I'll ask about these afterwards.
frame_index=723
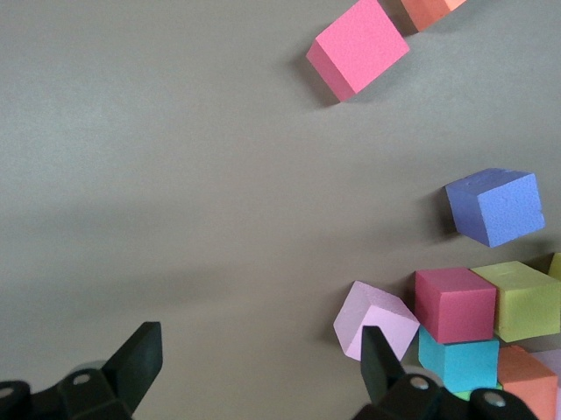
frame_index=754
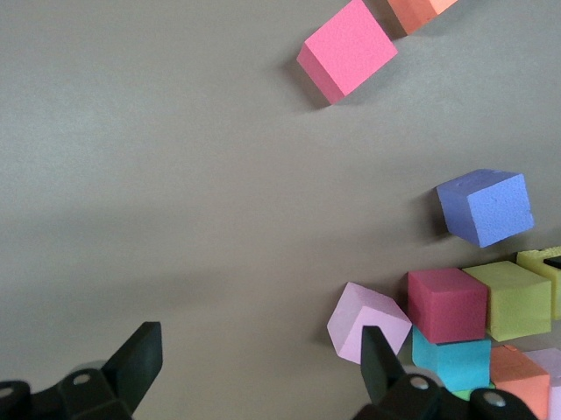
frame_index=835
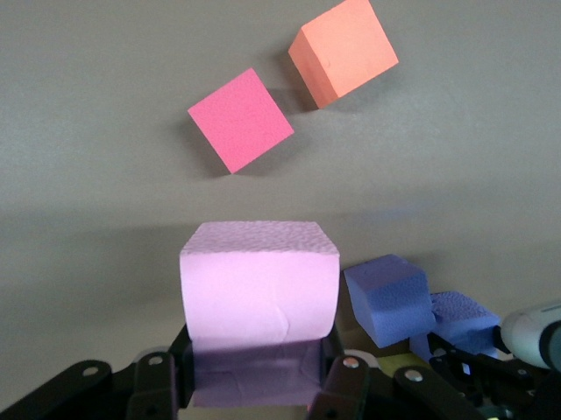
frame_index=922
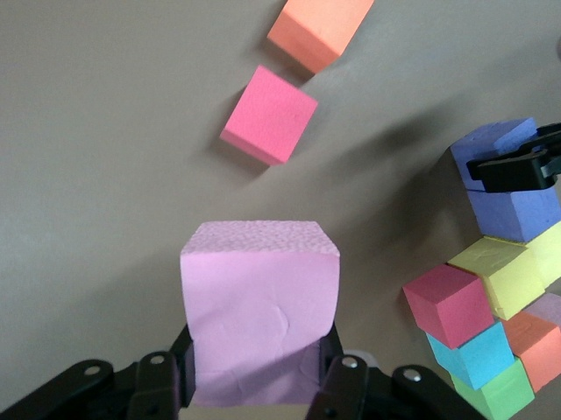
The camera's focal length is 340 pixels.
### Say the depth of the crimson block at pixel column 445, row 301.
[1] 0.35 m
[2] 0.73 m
[1] 0.35 m

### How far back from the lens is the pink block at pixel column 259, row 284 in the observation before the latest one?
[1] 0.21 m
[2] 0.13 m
[2] 0.13 m

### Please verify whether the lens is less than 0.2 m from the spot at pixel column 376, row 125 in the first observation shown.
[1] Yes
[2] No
[2] No

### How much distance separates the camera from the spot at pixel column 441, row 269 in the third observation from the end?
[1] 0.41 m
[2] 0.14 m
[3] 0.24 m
[1] 0.41 m

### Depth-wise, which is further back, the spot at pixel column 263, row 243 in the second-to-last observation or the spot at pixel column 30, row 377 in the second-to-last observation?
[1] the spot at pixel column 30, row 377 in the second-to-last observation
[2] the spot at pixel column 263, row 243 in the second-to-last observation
[1] the spot at pixel column 30, row 377 in the second-to-last observation

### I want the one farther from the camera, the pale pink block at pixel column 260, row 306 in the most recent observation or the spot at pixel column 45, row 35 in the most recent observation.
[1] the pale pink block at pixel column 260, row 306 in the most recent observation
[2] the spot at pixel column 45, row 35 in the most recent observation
[2] the spot at pixel column 45, row 35 in the most recent observation

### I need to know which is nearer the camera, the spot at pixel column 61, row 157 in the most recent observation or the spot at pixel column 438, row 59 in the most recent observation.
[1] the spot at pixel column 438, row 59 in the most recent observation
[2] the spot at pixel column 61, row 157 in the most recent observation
[2] the spot at pixel column 61, row 157 in the most recent observation

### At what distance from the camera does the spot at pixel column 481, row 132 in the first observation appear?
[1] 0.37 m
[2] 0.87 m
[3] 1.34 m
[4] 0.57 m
[1] 0.37 m

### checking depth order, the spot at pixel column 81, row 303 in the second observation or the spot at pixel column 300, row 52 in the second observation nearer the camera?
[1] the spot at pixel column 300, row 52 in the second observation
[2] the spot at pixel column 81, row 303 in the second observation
[1] the spot at pixel column 300, row 52 in the second observation

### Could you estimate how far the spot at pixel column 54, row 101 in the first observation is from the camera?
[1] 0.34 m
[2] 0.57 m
[1] 0.34 m

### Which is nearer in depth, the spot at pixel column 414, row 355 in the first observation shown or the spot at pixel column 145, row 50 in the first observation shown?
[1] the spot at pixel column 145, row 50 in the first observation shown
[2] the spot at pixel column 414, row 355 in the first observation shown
[1] the spot at pixel column 145, row 50 in the first observation shown

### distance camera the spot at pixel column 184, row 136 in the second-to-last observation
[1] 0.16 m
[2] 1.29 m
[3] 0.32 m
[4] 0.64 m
[3] 0.32 m

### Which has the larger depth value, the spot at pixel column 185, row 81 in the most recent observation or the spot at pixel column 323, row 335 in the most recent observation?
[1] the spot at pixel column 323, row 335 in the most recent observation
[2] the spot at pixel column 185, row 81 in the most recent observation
[2] the spot at pixel column 185, row 81 in the most recent observation

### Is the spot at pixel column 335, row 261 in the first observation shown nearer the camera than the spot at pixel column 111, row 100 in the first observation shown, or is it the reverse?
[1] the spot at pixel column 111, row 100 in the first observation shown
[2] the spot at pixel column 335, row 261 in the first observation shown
[1] the spot at pixel column 111, row 100 in the first observation shown

